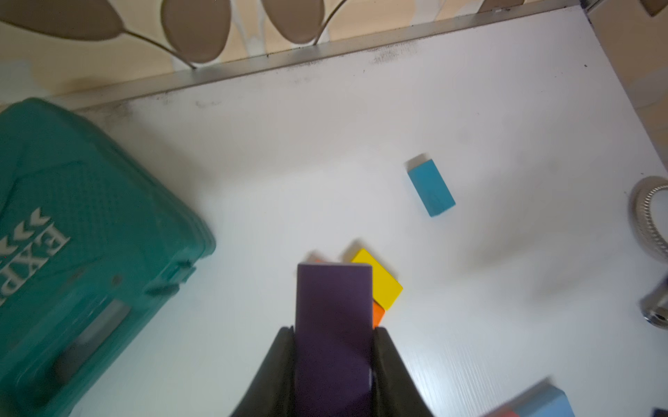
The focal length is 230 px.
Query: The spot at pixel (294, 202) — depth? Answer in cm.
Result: 25.8 cm from the camera.
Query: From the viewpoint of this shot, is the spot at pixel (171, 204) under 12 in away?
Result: Yes.
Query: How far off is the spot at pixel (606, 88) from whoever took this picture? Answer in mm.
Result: Approximately 354 mm.
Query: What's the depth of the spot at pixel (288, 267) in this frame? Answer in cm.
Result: I'd say 24.6 cm.
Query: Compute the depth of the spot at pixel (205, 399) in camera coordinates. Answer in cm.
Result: It's roughly 21.7 cm from the lens.
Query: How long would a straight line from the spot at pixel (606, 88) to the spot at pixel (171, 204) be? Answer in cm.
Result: About 60.1 cm, straight-line.
